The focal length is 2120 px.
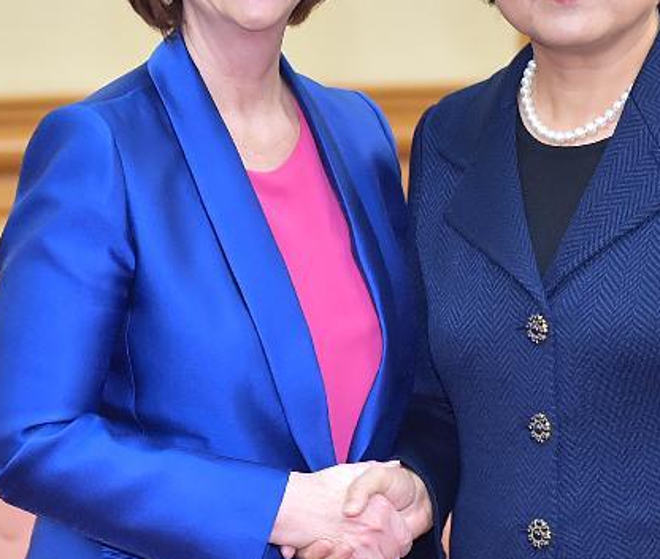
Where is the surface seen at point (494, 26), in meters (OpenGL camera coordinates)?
(0.51, 0.79, -6.61)

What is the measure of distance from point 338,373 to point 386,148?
0.32m

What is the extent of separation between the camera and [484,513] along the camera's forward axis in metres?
1.94

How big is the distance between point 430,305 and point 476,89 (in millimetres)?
261

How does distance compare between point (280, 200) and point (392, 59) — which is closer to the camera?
point (280, 200)

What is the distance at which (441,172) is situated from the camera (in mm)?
2087

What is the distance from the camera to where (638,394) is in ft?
6.11

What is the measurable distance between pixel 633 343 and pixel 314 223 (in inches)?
15.1

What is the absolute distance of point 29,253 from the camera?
6.35 feet

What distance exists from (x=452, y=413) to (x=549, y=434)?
0.21m

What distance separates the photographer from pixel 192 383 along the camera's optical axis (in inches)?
76.8

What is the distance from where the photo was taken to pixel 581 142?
198 cm

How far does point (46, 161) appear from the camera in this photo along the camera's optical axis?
78.2 inches

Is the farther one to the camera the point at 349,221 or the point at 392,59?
the point at 392,59

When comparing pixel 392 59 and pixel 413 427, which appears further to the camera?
pixel 392 59

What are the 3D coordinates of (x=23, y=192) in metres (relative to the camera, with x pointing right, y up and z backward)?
(-0.29, 0.08, -2.01)

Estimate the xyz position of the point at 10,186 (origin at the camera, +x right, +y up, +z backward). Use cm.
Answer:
(-93, 27, -625)

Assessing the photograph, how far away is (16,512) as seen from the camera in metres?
4.73

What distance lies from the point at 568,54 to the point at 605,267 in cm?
22

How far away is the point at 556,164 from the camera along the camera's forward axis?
1.99 meters

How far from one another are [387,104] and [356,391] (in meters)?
4.53
